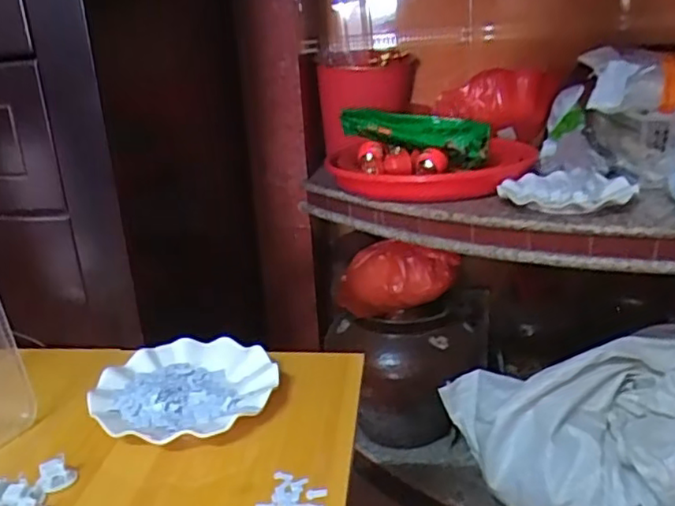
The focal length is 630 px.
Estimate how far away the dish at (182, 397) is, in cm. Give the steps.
Edges: (86, 405), (279, 374)
True size: about 20.1 cm
Size in pixels = sqrt((279 - 86)^2 + (405 - 374)^2) = 195 px
Distance = focal length * true size / size in pixels = 630 * 20.1 / 195 = 64.9 cm
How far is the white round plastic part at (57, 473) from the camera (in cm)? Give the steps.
Edges: (36, 485), (66, 460)
True size: about 3.3 cm
Size in pixels = sqrt((66 - 36)^2 + (485 - 460)^2) = 39 px
Distance = focal length * true size / size in pixels = 630 * 3.3 / 39 = 53.3 cm
